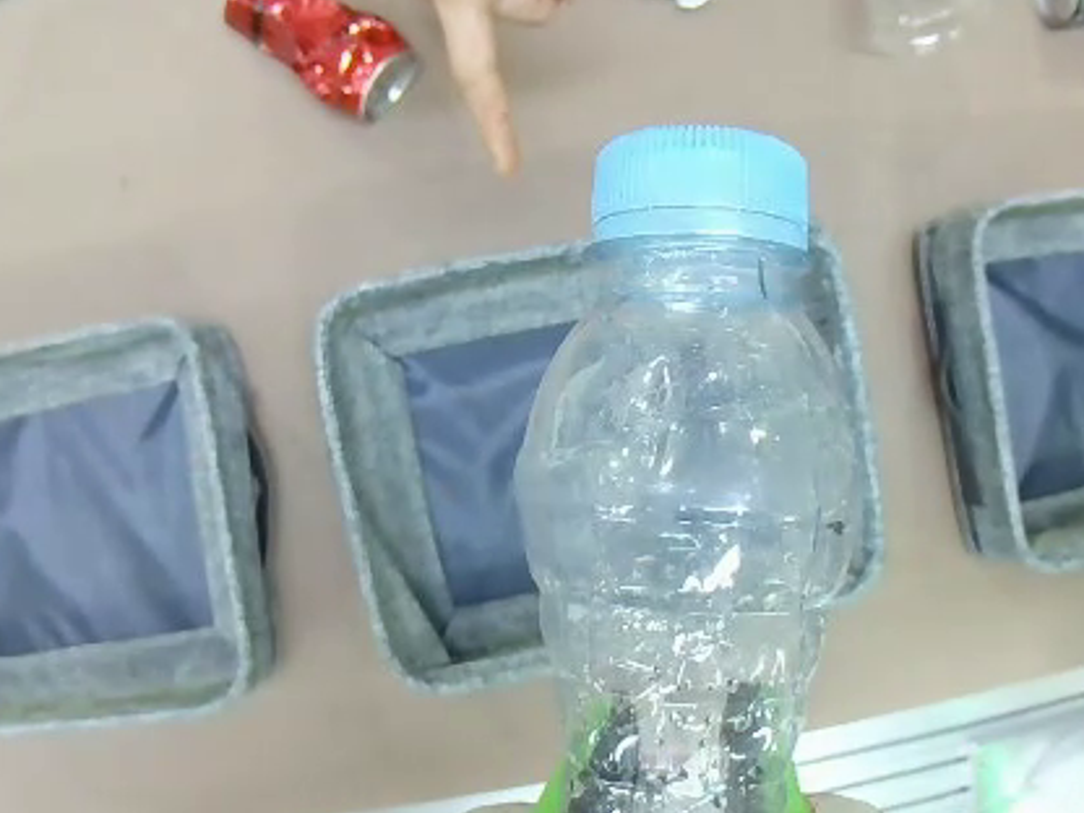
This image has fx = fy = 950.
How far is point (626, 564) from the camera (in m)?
0.104
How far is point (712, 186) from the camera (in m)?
0.109
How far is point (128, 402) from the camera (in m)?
0.533
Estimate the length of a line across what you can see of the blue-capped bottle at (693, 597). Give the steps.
Actual size ≈ 3.6 cm
Edge pixels: (542, 609), (838, 586)
Size in the image = sqrt((838 - 542)^2 + (609 - 586)^2) = 297 px
